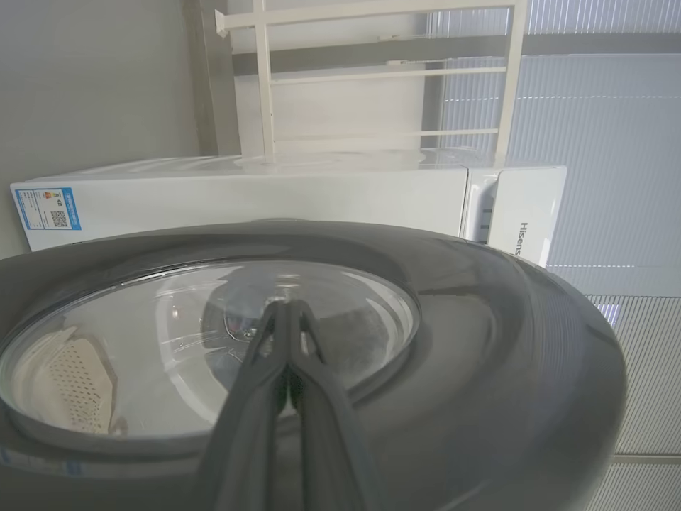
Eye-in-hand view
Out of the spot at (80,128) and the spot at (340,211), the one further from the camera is the spot at (80,128).
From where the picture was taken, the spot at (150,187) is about 0.449 meters away.
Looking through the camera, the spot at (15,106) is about 0.462 meters away.
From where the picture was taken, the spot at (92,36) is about 0.612 meters away.
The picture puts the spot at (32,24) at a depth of 0.482 meters.
